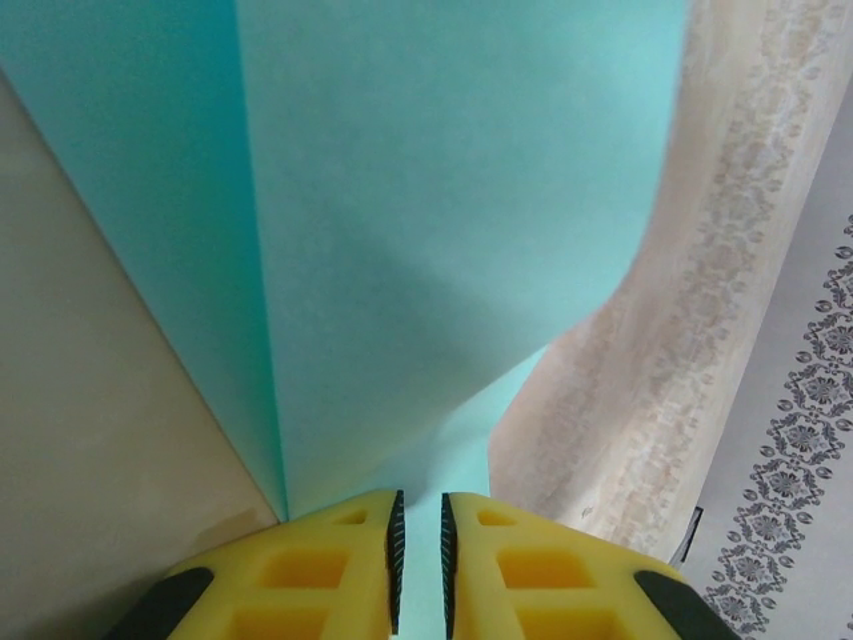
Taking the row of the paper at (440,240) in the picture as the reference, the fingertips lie below it.
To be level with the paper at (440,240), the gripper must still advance 1.1cm.
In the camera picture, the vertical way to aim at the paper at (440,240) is up.
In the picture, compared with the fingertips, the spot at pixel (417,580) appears lower.
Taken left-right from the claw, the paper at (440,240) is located 0.3cm to the right.
